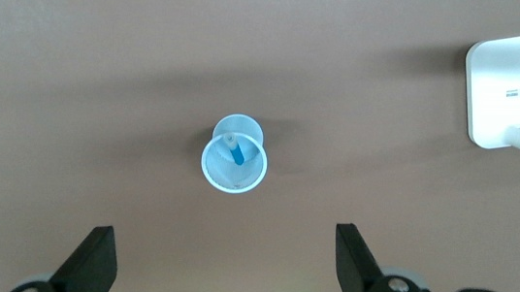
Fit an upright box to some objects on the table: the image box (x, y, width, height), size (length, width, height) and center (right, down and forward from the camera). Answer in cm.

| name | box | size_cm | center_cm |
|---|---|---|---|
| light blue plastic cup | [202, 114, 66, 80] | [9.1, 8.9, 9.8] | [-3.5, 0.8, 56.8] |

